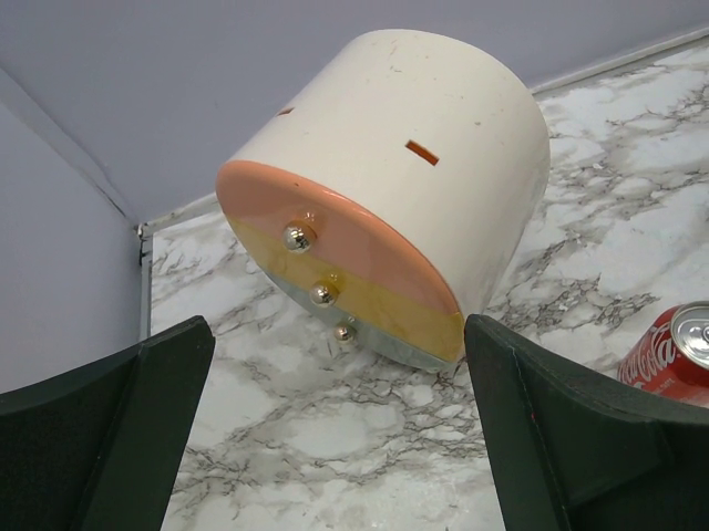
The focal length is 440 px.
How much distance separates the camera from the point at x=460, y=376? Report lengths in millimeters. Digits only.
430

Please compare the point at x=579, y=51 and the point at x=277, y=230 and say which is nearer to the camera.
point at x=277, y=230

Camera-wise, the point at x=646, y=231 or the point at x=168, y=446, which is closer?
point at x=168, y=446

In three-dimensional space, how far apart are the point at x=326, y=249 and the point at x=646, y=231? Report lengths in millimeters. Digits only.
379

